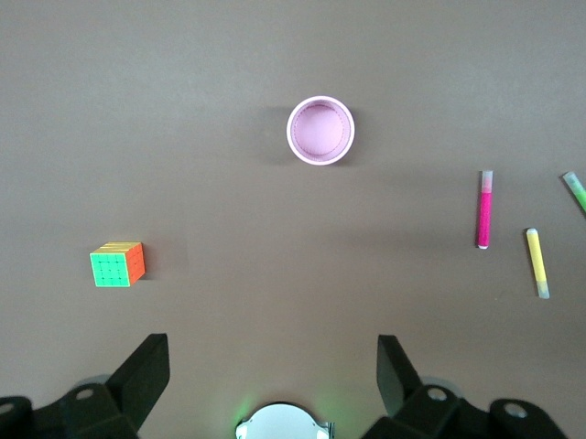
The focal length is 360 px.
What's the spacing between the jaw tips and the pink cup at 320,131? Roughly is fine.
I estimate 0.44 metres.
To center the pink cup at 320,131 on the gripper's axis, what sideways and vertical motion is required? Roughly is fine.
Shift 0.05 metres to the right and 0.17 metres up.
